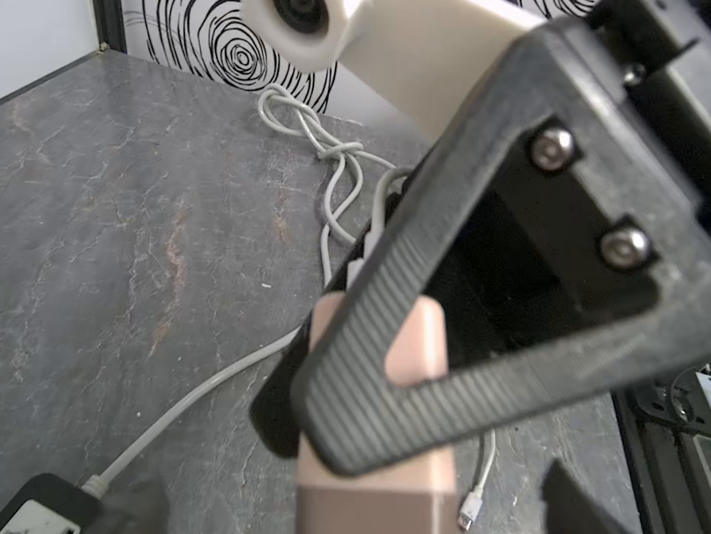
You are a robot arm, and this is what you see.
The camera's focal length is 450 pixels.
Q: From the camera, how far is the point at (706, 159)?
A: 87 mm
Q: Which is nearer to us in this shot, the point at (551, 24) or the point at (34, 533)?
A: the point at (551, 24)
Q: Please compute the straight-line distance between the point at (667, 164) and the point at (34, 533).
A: 301 mm
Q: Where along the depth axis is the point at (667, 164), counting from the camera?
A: 85 mm
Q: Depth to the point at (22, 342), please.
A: 331 mm
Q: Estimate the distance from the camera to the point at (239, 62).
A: 706 mm
